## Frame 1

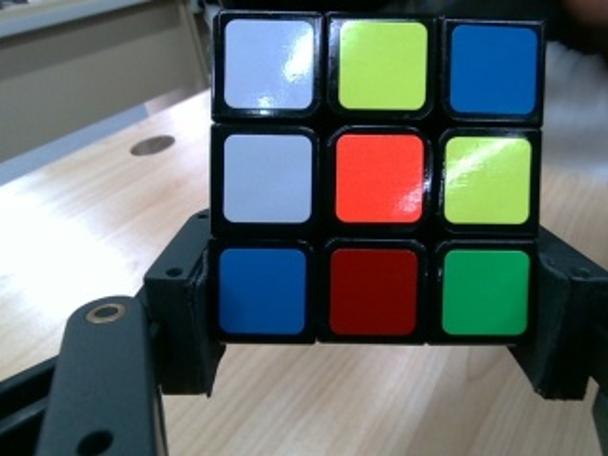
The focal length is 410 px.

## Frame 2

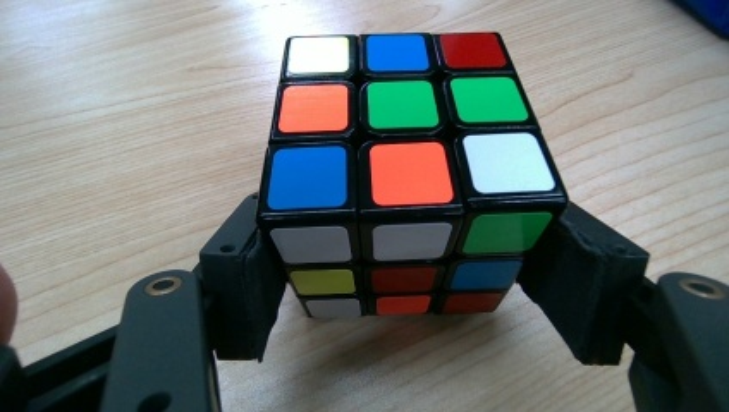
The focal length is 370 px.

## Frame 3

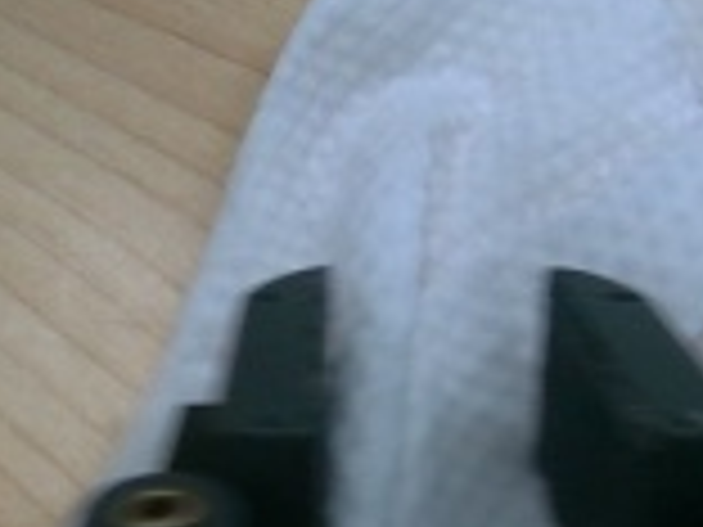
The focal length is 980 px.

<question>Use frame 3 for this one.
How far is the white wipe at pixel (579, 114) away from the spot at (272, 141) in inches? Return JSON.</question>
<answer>{"value_in": 1.5}</answer>
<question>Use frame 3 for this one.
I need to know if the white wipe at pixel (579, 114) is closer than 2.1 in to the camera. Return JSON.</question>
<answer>{"value": false}</answer>
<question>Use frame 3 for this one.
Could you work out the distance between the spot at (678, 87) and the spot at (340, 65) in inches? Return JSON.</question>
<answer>{"value_in": 1.7}</answer>
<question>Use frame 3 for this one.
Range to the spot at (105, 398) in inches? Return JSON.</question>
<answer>{"value_in": 4.5}</answer>
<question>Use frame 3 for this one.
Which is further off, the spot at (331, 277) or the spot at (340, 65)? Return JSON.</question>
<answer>{"value": "spot at (340, 65)"}</answer>
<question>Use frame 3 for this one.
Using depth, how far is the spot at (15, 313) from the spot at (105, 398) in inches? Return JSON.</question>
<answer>{"value_in": 0.7}</answer>
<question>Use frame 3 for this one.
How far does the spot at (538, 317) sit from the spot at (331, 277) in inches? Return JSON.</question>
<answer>{"value_in": 0.9}</answer>
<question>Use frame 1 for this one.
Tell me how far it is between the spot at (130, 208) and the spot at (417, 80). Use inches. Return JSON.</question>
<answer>{"value_in": 12.9}</answer>
